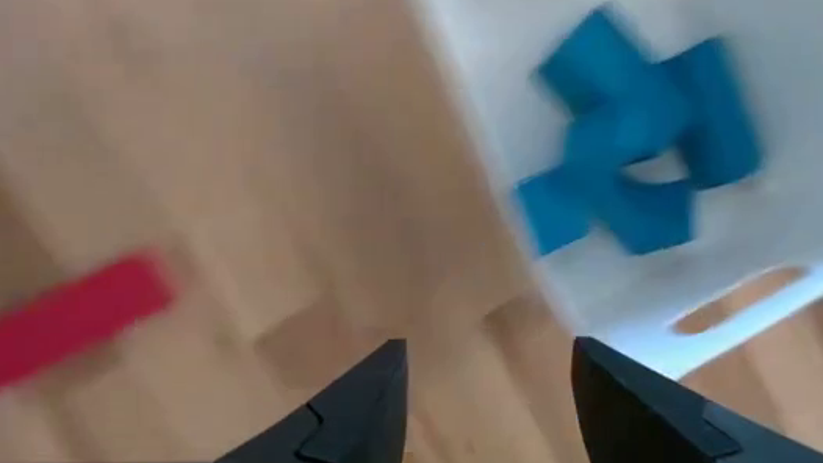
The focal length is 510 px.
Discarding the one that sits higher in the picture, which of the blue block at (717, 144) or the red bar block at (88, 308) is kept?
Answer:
The red bar block
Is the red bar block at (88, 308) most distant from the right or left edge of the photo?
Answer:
Right
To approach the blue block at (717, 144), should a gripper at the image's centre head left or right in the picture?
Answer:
Right
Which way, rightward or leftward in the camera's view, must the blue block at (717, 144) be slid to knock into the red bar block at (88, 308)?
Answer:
Leftward
